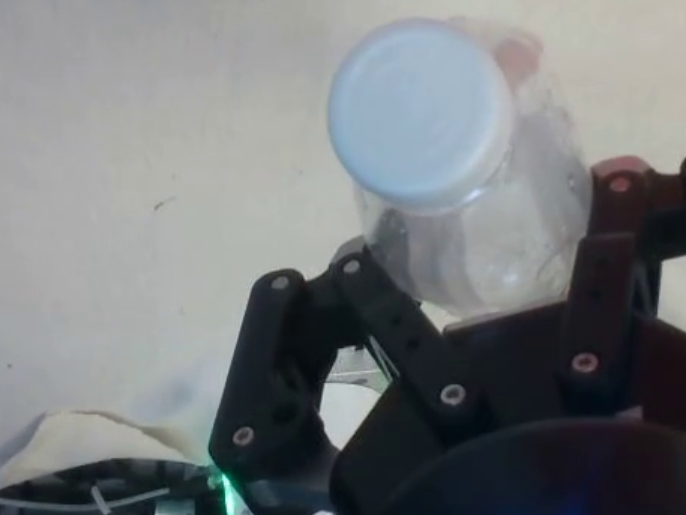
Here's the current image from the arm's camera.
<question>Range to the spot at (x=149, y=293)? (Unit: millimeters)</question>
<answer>The camera is separated from the spot at (x=149, y=293) by 603 millimeters.</answer>
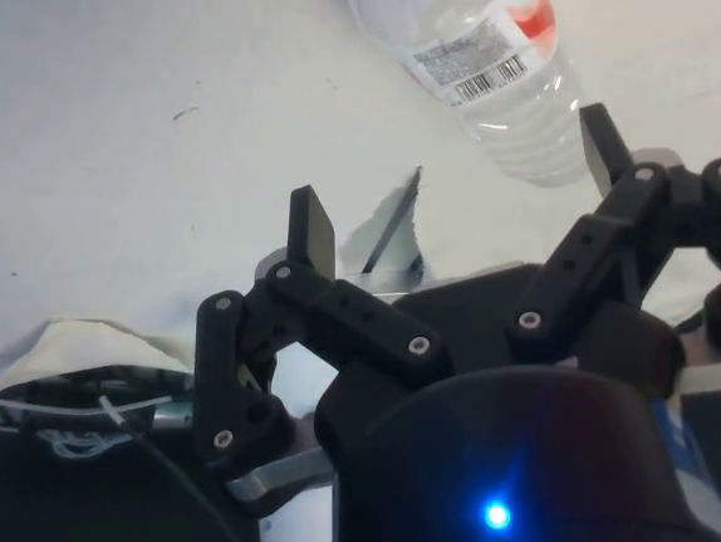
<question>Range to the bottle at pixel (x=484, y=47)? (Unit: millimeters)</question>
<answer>The camera is separated from the bottle at pixel (x=484, y=47) by 288 millimeters.</answer>
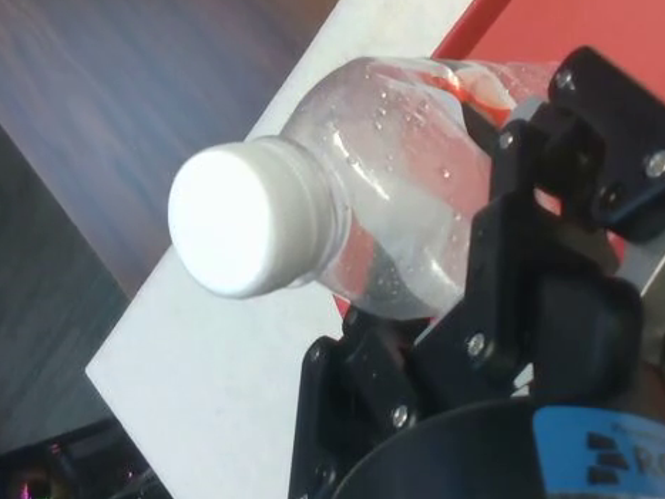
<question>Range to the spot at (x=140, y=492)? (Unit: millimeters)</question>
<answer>The camera is separated from the spot at (x=140, y=492) by 1400 millimeters.</answer>
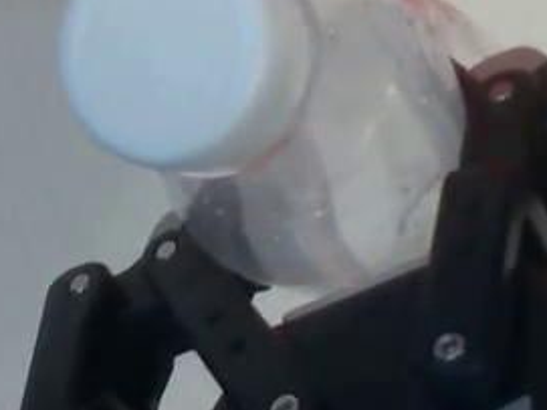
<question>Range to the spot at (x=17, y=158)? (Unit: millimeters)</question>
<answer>The camera is separated from the spot at (x=17, y=158) by 523 millimeters.</answer>
